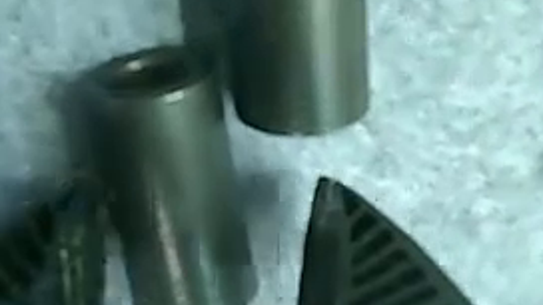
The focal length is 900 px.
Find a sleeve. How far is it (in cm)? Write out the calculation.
Position in the image: (170, 192)
Edges: (109, 201), (237, 178)
Size in pixels = sqrt((237 - 109)**2 + (201 - 178)**2) = 130 px
Real size ~ 1.7 cm
Distance from the camera = focal length * real size / size in pixels = 900 * 1.7 / 130 = 11.8 cm
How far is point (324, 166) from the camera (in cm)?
13.0
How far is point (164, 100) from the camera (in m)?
0.108
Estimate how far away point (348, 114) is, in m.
0.111
